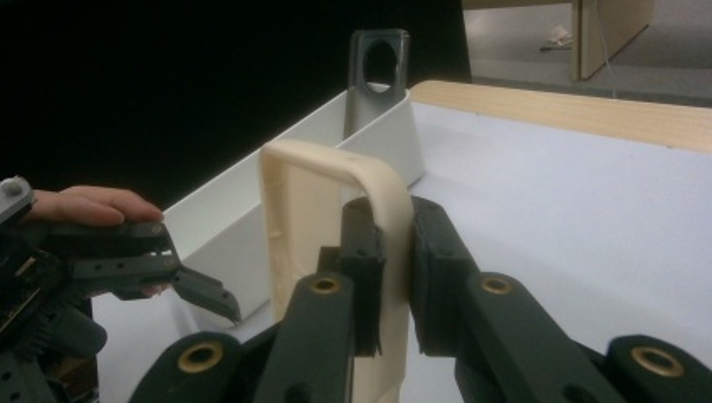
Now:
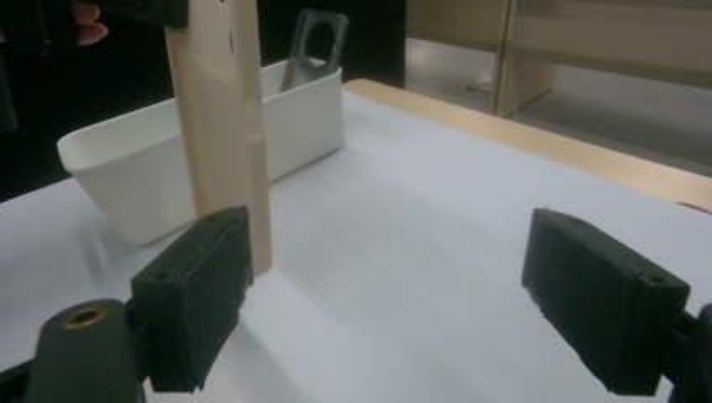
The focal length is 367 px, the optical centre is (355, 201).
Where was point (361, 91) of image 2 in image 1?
[430, 97]
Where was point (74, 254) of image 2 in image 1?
[174, 339]
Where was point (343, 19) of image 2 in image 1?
[402, 34]
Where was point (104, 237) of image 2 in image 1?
[198, 317]
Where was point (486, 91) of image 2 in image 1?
[564, 47]
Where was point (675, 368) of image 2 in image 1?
on the gripper
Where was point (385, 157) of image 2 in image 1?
[477, 181]
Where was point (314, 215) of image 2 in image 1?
hidden
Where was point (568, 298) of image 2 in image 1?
on the gripper
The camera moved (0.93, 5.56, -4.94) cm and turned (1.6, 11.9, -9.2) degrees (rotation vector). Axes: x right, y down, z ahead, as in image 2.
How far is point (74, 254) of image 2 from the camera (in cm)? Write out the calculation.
Same point in image 1: (174, 339)
Lens distortion: small
Corrected for the turn = (174, 339) rotated by (-1.6, -11.9, 9.2) degrees = (39, 330)
Disparity in y = 330 - 254 = 76 px
Pixels from centre = 330 - 201 = 129 px
Depth = (focal length * move down - pixels from centre * move ahead) / disparity = (367 * 5.56 - 129 * (-4.94)) / 76 = (2040.52 - (-637.26)) / 76 = 2677.78 / 76 = 35.2 cm
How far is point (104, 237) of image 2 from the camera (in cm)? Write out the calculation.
Same point in image 1: (198, 317)
Lens distortion: small
Corrected for the turn = (198, 317) rotated by (-1.6, -11.9, 9.2) degrees = (75, 307)
Disparity in y = 307 - 237 = 70 px
Pixels from centre = 307 - 201 = 106 px
Depth = (focal length * move down - pixels from centre * move ahead) / disparity = (367 * 5.56 - 106 * (-4.94)) / 70 = (2040.52 - (-523.64)) / 70 = 2564.16 / 70 = 36.6 cm
